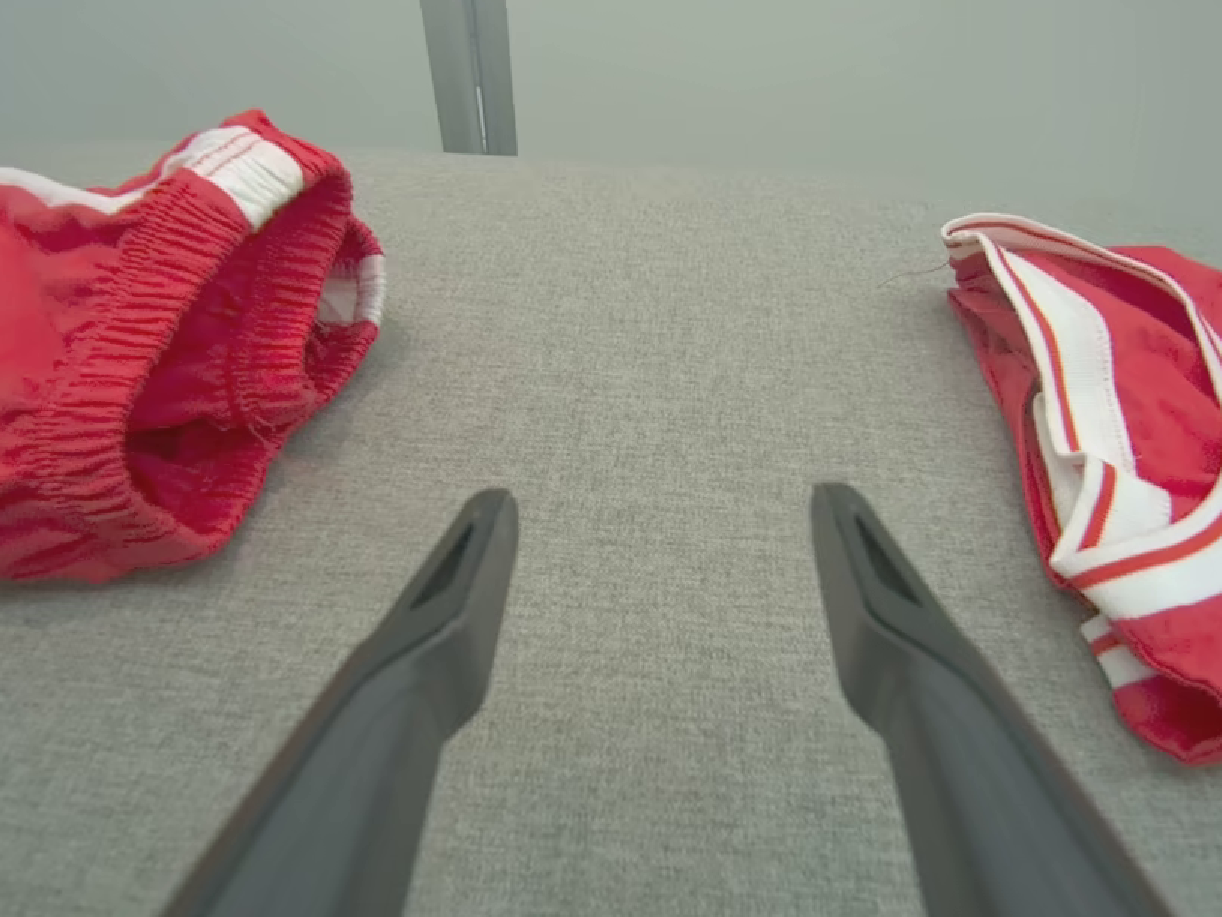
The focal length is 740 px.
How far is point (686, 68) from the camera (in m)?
0.655
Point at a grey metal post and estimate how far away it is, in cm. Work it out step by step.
Location: (461, 32)
Endpoints: (426, 36), (508, 29)
Apparent size = √((508 - 426)² + (36 - 29)²) = 82 px
Actual size ≈ 7.3 cm
Depth = focal length × actual size / apparent size = 740 × 7.3 / 82 = 65.9 cm
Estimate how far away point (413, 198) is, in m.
0.329
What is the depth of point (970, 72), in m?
0.634
